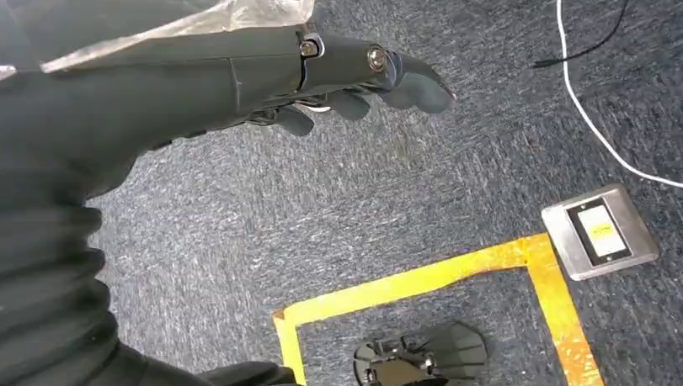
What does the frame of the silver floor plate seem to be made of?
Metal
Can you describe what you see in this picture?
A black robotic arm and hand reach over a dark blue-grey carpet marked with yellow tape, with a metal floor plate, cables and a black robot foot or similar part also in view.
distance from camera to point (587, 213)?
About 50.4 centimeters
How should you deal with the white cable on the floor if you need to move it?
Lift it gently without yanking it.
